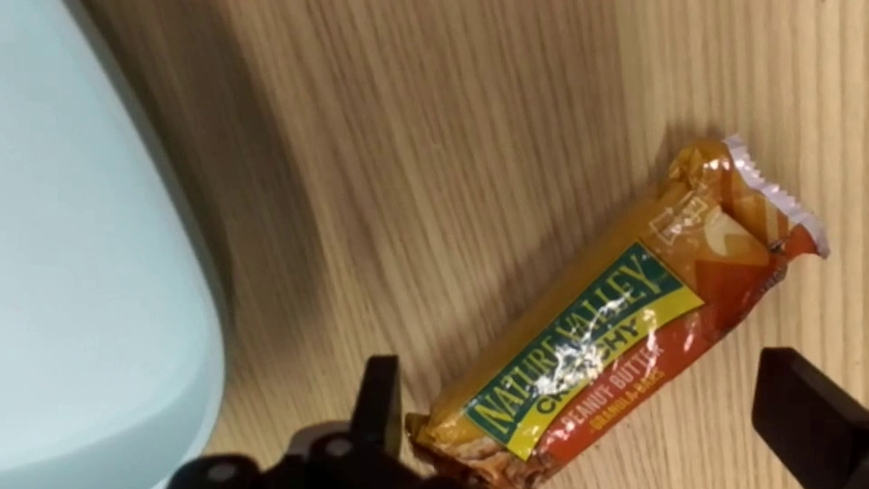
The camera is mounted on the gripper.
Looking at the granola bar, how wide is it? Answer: 4.1cm
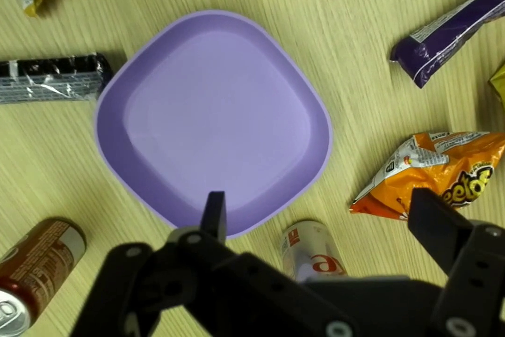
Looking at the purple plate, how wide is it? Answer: 18.4cm
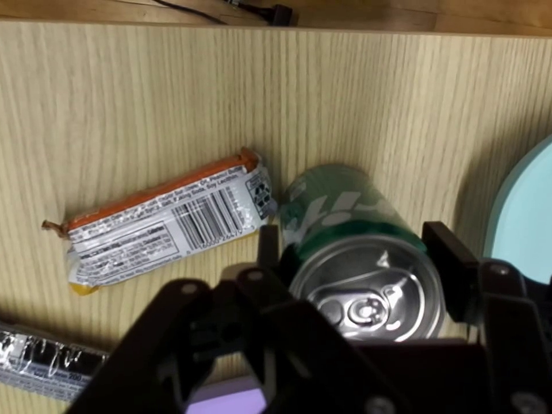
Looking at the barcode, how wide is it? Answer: 3.1cm
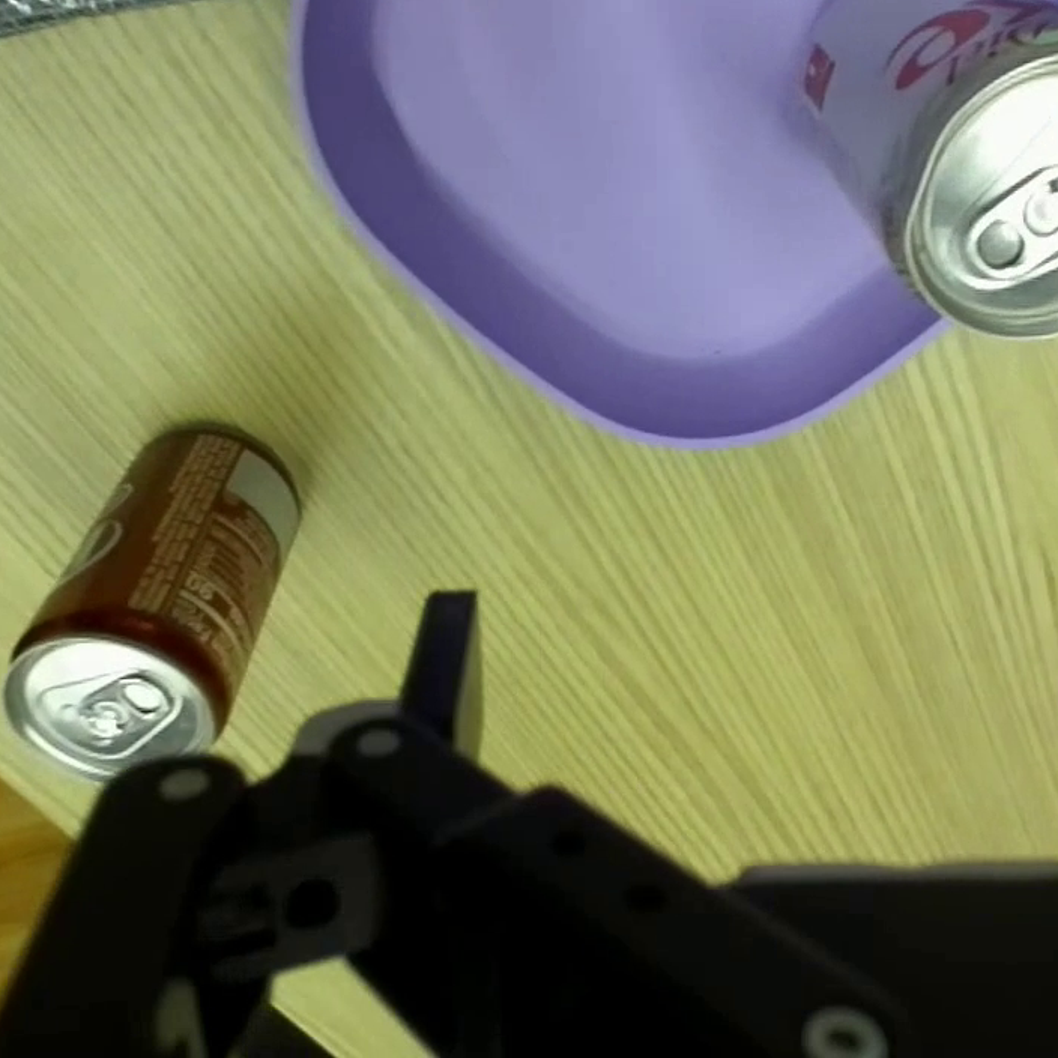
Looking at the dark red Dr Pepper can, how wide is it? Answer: 5.5cm
